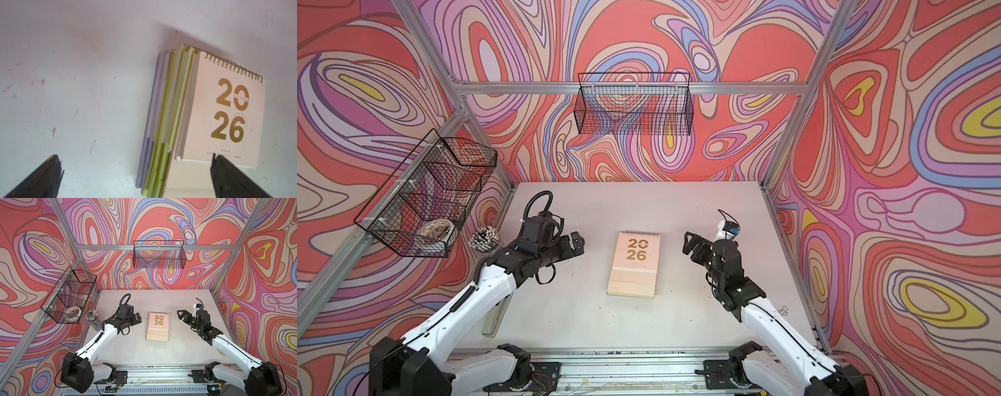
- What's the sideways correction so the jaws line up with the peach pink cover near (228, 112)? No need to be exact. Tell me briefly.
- 0.14 meters to the right, approximately.
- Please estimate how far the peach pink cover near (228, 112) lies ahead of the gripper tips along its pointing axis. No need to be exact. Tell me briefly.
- About 0.11 meters along the axis.
